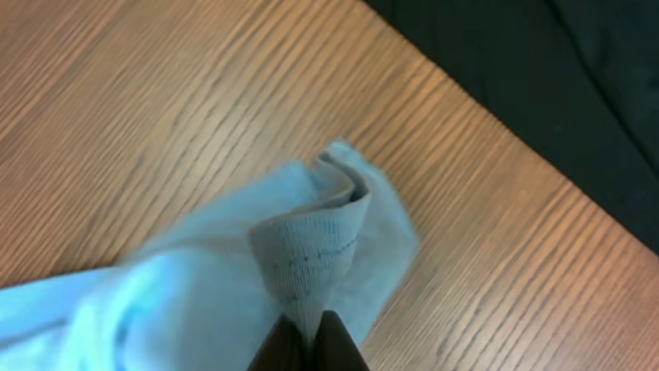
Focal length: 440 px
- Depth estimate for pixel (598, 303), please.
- 37.3 cm
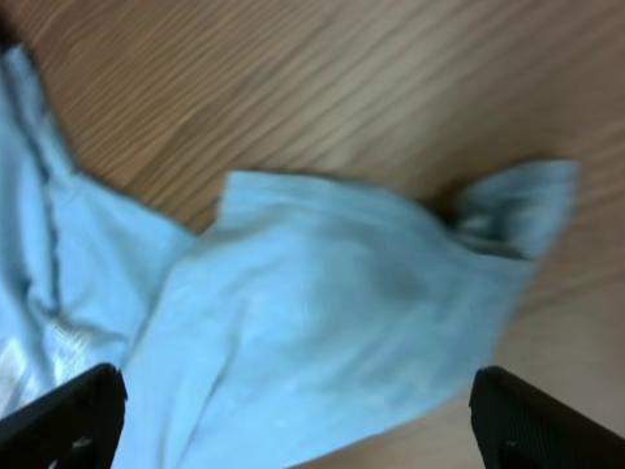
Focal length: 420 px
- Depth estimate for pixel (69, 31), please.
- 26.2 cm
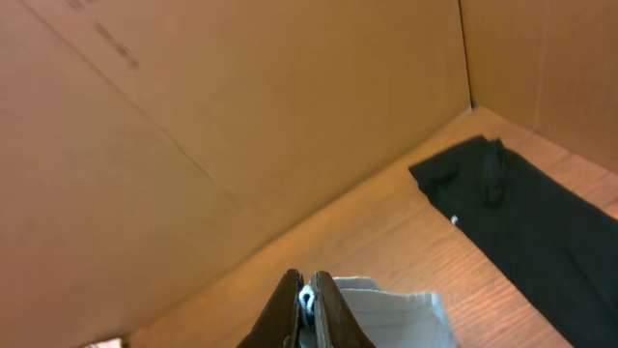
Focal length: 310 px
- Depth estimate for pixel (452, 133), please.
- 83.4 cm
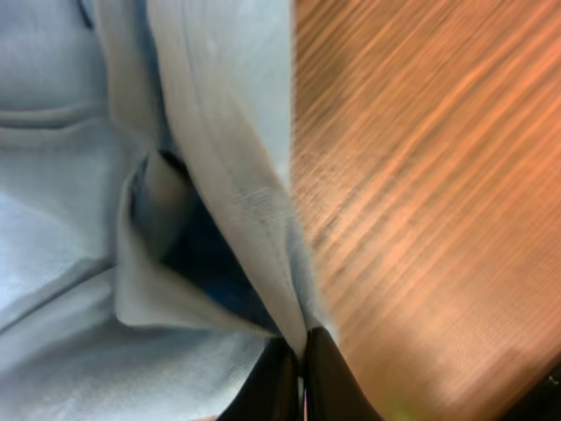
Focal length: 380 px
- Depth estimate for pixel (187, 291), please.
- 14.2 cm
